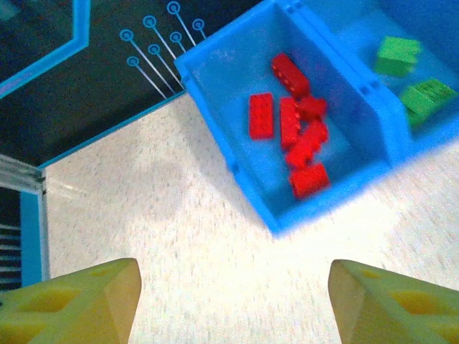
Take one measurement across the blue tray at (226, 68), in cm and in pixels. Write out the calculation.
True size ≈ 24.1 cm
Opposite edges: (231, 23), (347, 196)
Size in pixels = √((347 - 231)² + (196 - 23)²) = 208 px
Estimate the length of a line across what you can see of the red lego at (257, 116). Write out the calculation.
True size ≈ 3.1 cm
Opposite edges: (249, 116), (272, 116)
Size in pixels = 272 - 249 = 23 px
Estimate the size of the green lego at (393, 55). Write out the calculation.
True size ≈ 4.4 cm
Opposite edges: (378, 53), (416, 60)
Size in pixels = √((416 - 378)² + (60 - 53)²) = 39 px
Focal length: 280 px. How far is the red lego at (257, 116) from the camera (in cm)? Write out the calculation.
Depth = focal length × true size / size in pixels = 280 × 3.1 / 23 = 37.7 cm
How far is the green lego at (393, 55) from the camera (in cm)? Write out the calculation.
Depth = focal length × true size / size in pixels = 280 × 4.4 / 39 = 31.6 cm
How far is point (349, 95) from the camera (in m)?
0.278
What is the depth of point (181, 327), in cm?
35.0
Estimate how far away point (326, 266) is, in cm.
32.1
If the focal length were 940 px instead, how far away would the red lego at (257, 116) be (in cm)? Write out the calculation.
Depth = focal length × true size / size in pixels = 940 × 3.1 / 23 = 126.7 cm
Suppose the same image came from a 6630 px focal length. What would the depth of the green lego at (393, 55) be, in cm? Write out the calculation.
Depth = focal length × true size / size in pixels = 6630 × 4.4 / 39 = 748.0 cm
